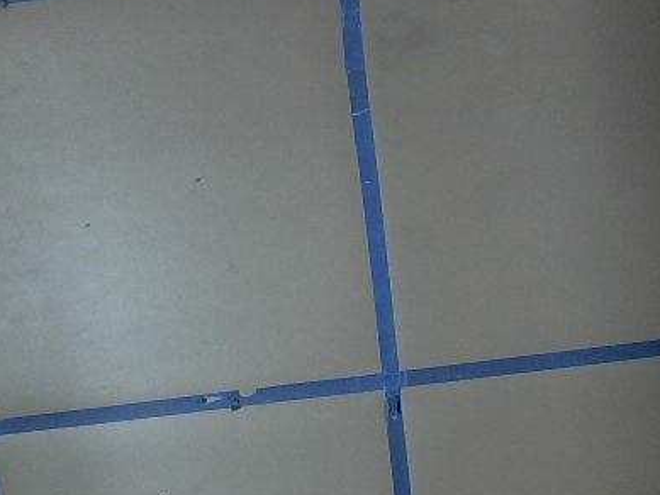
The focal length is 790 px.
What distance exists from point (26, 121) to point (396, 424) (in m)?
0.269

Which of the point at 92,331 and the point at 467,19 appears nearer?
the point at 467,19

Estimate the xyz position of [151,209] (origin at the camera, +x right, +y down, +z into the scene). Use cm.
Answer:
(-9.9, -2.1, 44.1)

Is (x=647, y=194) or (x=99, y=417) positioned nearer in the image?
(x=647, y=194)

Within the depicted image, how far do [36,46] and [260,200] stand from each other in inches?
5.66

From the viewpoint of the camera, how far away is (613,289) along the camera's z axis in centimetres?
44.6

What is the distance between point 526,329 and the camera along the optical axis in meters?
0.452

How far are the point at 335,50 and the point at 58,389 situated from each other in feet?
0.823

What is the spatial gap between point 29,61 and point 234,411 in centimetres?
22.5

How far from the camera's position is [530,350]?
17.89 inches

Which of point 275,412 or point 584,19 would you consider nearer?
point 584,19

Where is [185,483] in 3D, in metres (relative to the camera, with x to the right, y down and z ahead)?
(-0.086, 0.141, 0.475)

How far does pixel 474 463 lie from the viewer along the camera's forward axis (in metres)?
0.469

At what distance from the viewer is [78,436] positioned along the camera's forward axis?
47.0 cm

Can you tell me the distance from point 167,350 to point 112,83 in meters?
0.152

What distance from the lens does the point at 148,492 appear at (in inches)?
18.74

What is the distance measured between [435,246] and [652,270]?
124 millimetres

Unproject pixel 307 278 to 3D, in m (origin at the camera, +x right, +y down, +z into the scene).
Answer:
(-0.012, 0.018, 0.448)

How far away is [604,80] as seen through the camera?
422 millimetres

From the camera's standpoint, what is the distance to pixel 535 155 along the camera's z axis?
431mm

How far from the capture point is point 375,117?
1.406 ft
